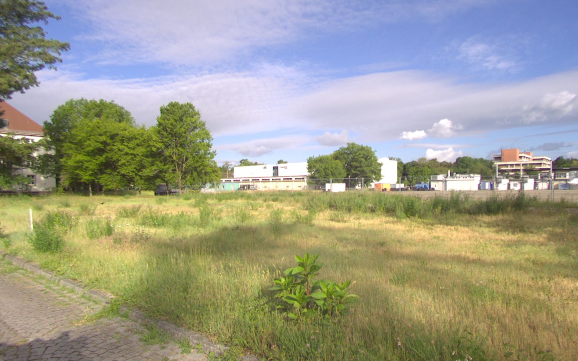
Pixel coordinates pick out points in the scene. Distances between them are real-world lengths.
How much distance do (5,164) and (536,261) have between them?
170 ft

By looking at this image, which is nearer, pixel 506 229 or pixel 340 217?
pixel 506 229

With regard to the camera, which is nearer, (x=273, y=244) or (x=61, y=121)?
(x=273, y=244)

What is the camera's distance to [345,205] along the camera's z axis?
59.1ft

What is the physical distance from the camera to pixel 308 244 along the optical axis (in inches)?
377

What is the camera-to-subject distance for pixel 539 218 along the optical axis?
12.6 metres

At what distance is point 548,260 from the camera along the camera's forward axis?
706 cm

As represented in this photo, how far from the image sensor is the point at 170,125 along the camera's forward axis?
43241 millimetres

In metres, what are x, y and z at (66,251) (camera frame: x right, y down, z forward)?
(-4.60, 1.43, 7.92)

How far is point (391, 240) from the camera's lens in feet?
32.8

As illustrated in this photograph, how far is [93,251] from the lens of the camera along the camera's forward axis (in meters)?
8.49

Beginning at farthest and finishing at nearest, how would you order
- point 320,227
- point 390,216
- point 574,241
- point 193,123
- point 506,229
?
point 193,123, point 390,216, point 320,227, point 506,229, point 574,241

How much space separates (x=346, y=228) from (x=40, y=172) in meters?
81.7

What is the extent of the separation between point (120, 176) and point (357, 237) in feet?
192

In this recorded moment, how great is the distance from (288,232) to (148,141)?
134ft

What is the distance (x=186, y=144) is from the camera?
145 ft

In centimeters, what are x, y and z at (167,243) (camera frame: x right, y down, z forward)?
(-295, 149, 920)

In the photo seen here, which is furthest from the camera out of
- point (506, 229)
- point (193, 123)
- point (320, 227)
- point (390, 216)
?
point (193, 123)

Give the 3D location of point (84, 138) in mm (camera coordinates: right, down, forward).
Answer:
(-28682, -5676, 53913)

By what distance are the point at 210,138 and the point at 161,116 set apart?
20.2 feet

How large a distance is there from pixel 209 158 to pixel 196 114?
5.43m

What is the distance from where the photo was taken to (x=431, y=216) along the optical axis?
573 inches

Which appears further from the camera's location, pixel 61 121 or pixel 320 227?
pixel 61 121
